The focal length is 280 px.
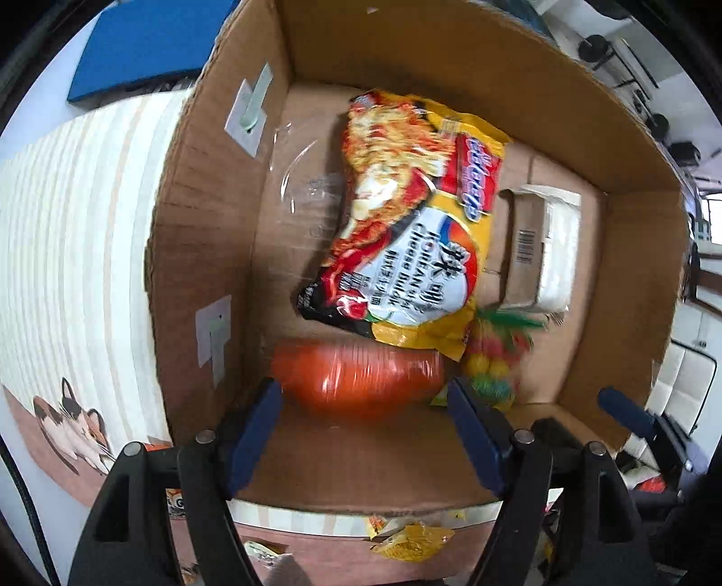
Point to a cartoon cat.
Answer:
(73,427)

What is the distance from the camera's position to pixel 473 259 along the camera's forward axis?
0.162 m

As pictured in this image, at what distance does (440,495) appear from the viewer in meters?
0.105

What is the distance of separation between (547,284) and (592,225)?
0.115 meters

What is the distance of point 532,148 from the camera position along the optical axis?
0.579ft

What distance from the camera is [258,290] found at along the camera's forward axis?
178 mm

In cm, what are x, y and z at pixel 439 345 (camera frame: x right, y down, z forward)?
(5.2, 2.8, 18.4)

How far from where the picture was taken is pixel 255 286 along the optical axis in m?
0.177

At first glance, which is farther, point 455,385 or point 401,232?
point 401,232

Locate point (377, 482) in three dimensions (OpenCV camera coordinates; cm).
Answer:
(0.7, 8.5, 11.2)

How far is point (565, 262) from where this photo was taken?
167mm

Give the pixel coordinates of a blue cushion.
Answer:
(149, 39)

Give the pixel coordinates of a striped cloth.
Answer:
[69,233]

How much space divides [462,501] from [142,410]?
27.8 centimetres

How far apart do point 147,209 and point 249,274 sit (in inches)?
4.35

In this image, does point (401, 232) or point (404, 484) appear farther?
point (401, 232)

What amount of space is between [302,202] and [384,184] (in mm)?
62

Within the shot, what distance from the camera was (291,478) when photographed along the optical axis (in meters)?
0.107

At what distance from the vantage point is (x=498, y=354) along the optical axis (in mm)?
194

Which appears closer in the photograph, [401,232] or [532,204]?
[401,232]
